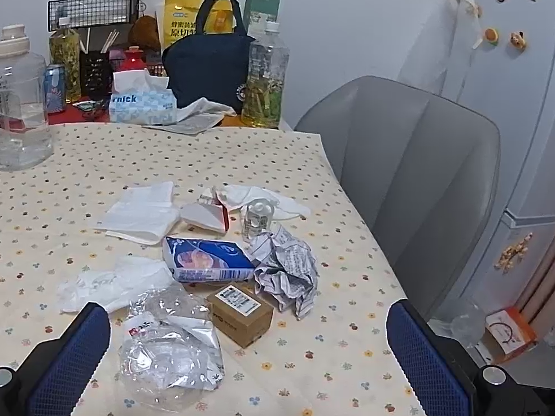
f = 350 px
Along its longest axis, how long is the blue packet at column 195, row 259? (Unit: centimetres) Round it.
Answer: 8cm.
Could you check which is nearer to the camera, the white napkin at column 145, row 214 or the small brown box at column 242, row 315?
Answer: The small brown box.
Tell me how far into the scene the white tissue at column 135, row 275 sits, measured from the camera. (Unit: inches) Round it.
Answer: 11in.
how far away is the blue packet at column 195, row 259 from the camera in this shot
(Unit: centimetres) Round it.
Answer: 29cm.
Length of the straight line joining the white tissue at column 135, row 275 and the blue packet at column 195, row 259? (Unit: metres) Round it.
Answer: 0.05m.
